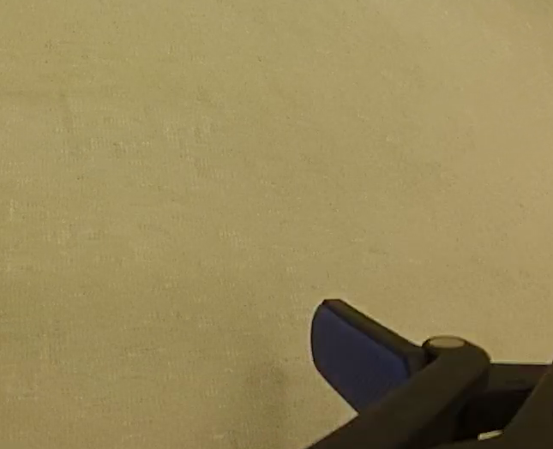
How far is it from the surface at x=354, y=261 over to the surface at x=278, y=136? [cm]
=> 6.5 centimeters or so.
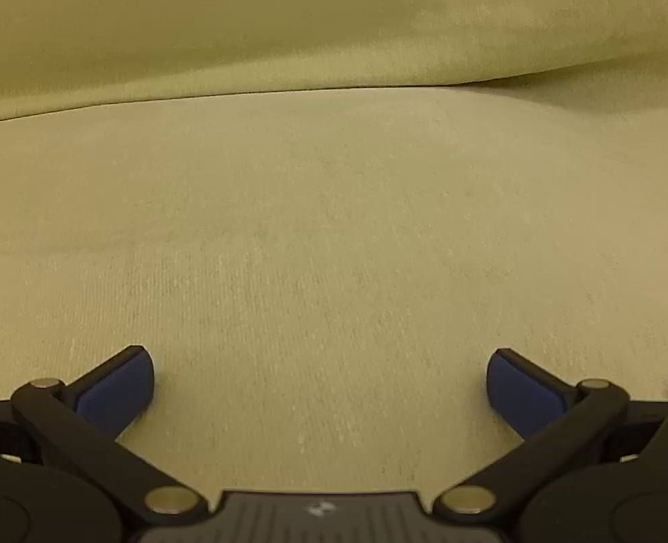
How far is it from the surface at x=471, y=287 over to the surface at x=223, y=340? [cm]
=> 10.5 centimeters or so.
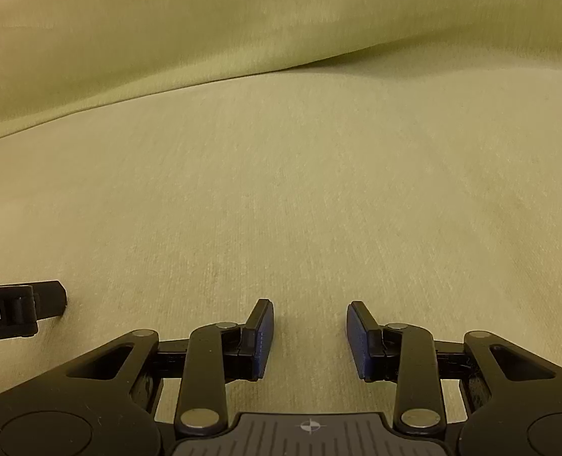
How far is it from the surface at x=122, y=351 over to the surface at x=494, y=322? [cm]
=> 15.3 centimeters or so.
